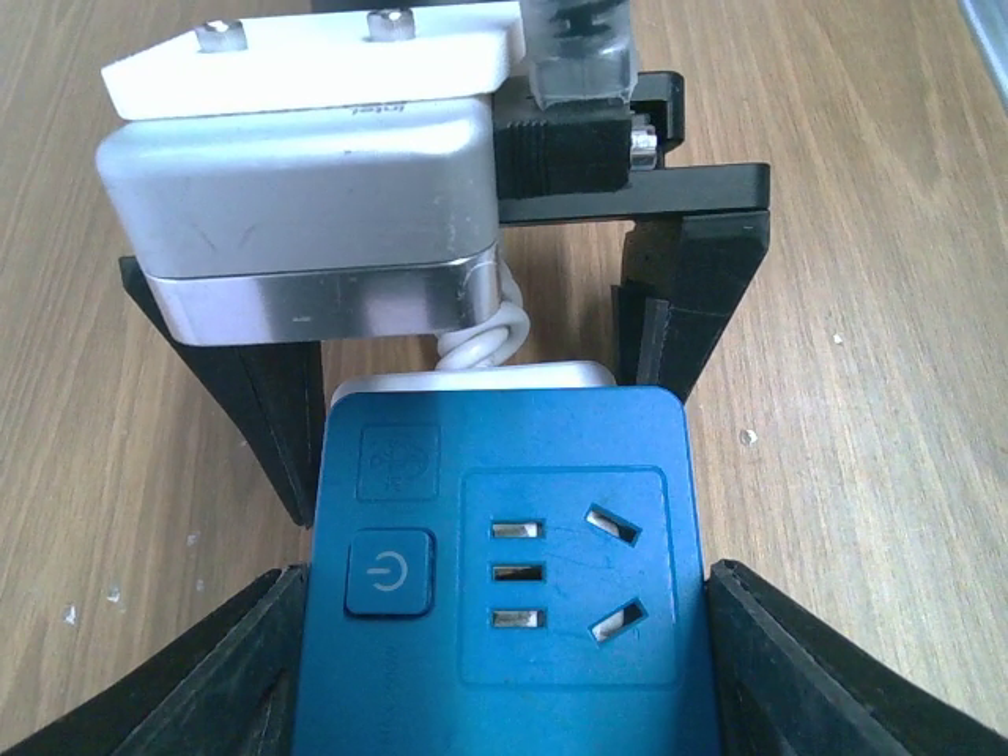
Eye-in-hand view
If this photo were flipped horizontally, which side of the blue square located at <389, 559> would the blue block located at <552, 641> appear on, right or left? left
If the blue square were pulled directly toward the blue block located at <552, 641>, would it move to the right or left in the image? right
